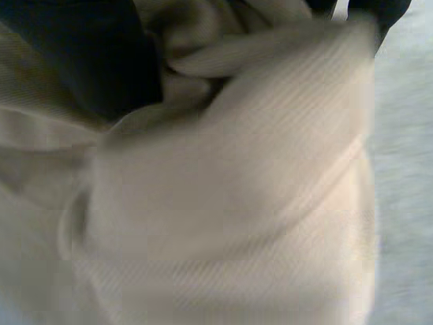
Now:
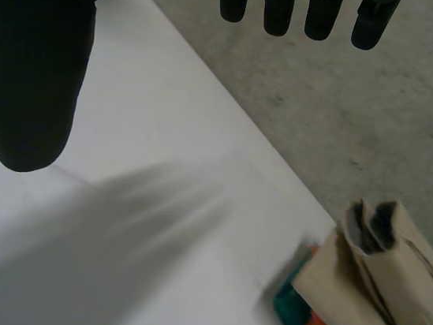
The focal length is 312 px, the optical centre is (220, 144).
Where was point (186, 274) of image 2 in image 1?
out of view
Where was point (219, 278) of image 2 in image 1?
out of view
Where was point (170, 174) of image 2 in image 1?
out of view
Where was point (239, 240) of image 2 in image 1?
out of view
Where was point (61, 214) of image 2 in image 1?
out of view
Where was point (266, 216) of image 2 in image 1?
out of view
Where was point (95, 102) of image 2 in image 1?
out of view
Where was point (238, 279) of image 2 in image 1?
out of view
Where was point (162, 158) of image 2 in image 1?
out of view
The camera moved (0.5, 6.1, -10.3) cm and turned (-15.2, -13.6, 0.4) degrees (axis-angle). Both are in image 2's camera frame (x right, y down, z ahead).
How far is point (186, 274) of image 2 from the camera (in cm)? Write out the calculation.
Same point in image 1: out of view, so can't triangulate
Estimated depth ≈ 25.6 cm
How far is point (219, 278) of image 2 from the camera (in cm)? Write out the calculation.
Same point in image 1: out of view, so can't triangulate
Estimated depth ≈ 28.1 cm
